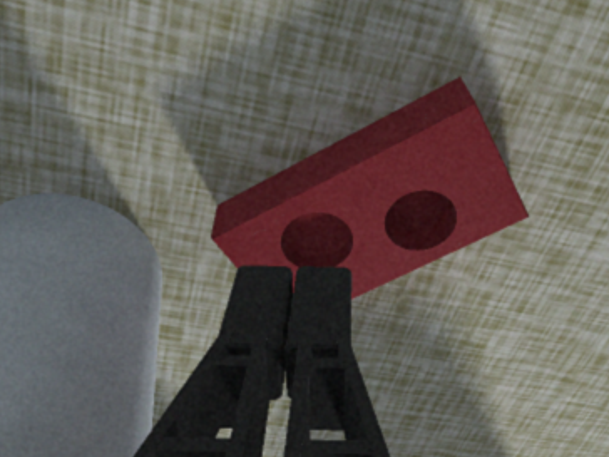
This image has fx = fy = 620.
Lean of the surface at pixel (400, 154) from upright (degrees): 90
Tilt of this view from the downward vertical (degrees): 35
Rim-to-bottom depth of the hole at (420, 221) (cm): 1.0
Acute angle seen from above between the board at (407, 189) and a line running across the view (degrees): 31
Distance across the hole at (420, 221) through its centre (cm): 2.1
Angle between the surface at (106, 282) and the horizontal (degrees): 82
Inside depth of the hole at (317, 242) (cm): 0.7
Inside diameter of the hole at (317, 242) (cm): 2.1
